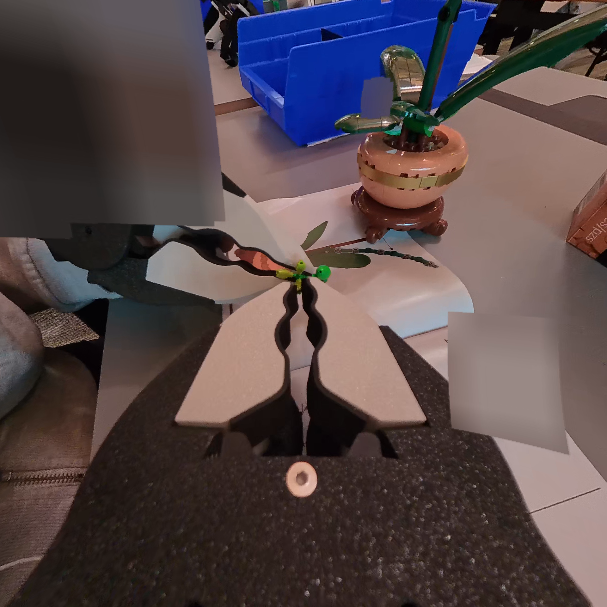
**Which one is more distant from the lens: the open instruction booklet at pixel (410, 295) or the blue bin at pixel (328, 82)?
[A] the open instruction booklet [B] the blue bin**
B

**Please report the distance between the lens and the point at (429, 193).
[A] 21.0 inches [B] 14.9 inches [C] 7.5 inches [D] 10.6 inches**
C

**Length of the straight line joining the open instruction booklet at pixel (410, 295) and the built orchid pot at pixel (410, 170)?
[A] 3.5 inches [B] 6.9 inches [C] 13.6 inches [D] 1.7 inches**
A

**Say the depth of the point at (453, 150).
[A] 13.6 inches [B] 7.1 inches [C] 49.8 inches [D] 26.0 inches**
B

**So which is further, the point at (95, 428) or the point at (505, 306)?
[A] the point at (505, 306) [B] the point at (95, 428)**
A

